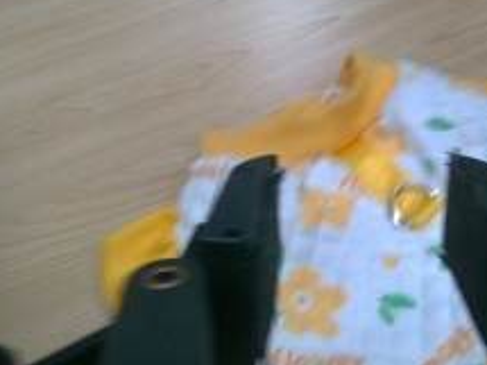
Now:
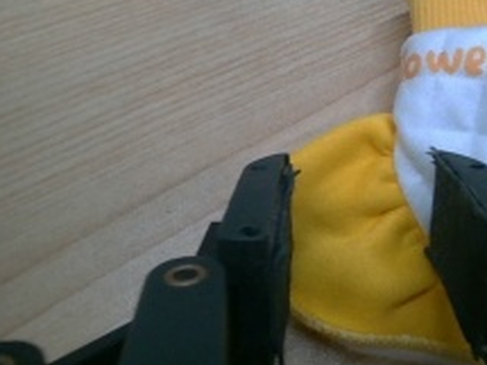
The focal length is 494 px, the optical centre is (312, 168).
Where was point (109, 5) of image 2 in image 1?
[86, 271]
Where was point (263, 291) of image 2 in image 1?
on the gripper
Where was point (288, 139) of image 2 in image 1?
out of view
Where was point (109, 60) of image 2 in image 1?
[83, 312]
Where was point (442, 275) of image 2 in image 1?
on the gripper
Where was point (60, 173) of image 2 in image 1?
out of view
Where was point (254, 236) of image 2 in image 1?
on the gripper
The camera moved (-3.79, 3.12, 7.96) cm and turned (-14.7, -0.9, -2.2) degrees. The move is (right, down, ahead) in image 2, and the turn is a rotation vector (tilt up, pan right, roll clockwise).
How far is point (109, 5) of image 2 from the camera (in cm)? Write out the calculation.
Match in image 1: (86, 271)
Lens distortion: small
With the camera's turn undone = (86, 271) rotated by (14.7, 0.9, 2.2) degrees = (98, 134)
Shift in y = 134 - 5 = 129 px
Pixels from centre = 134 - 168 = -34 px
Depth = (focal length * move down - pixels from centre * move ahead) / shift = (494 * 3.12 - (-34) * 7.96) / 129 = (1541.28 - (-270.64)) / 129 = 1811.92 / 129 = 14.0 cm
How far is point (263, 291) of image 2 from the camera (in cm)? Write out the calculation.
Match in image 1: it moves with the camera, so can't triangulate
Estimated depth ≈ 7.1 cm
